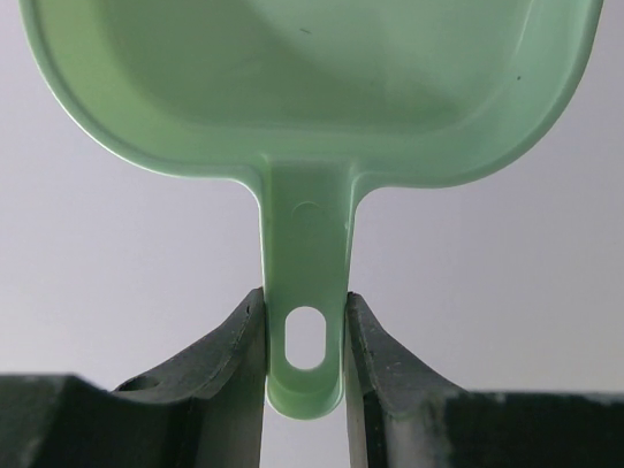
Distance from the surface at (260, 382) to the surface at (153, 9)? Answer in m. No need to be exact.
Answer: 0.11 m
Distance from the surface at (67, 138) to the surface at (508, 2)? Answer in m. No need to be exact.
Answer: 0.44 m
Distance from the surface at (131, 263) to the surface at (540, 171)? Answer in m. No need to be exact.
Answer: 0.41 m
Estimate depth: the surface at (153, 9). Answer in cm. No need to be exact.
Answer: 13 cm
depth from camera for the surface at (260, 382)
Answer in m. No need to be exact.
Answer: 0.12 m
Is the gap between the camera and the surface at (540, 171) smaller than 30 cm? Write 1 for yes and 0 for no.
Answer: 0
